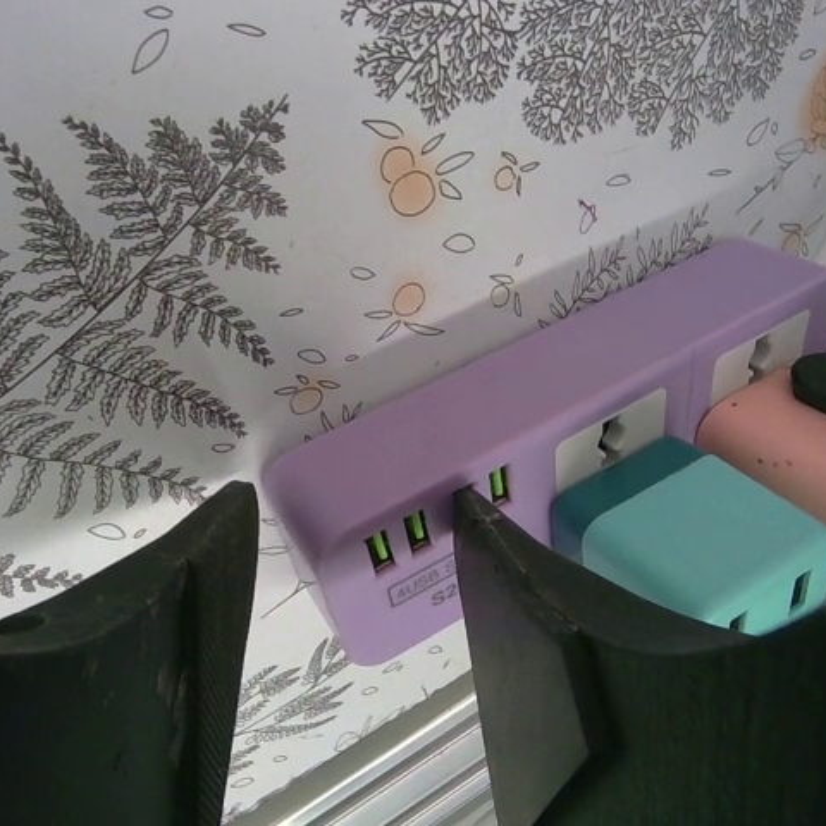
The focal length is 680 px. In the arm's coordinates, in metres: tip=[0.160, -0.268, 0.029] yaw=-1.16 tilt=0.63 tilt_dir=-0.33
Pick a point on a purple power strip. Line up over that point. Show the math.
Purple power strip: at (348, 486)
Going straight down, the gripper lands at: (353, 499)
Error right in the picture ≈ -0.002 m
Error up in the picture ≈ 0.004 m
Picture right, in the arm's axes = (cos(yaw), sin(yaw)) = (cos(-1.16), sin(-1.16)) = (0.399, -0.917)
Picture up, in the arm's axes = (-sin(yaw), cos(yaw)) = (0.917, 0.399)
Move = error right × picture right + error up × picture up = -0.002 × (0.399, -0.917) + 0.004 × (0.917, 0.399) = (0.003, 0.003) m
Target = tip + move = (0.160, -0.268) + (0.003, 0.003) = (0.163, -0.265) m
Length of the move = √(0.003² + 0.003²) = 0.004 m
Lined up before moving (within 0.02 m)? 0.004 < 0.02, so yes
